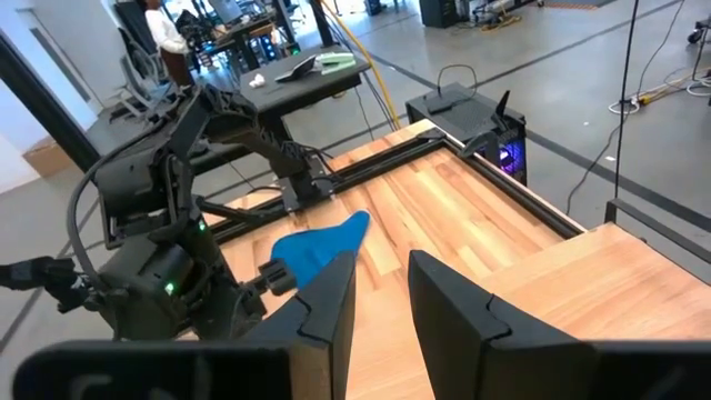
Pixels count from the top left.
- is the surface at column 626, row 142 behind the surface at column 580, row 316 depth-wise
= Yes.
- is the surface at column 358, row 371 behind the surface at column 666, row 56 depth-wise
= No.
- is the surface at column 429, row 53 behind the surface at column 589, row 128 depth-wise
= Yes.
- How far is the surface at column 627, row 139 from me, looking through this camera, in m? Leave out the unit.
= 2.00
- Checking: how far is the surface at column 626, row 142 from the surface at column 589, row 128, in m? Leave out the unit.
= 0.25
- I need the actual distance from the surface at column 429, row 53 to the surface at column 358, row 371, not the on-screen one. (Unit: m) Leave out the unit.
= 4.33
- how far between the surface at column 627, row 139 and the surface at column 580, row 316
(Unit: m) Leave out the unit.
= 2.18
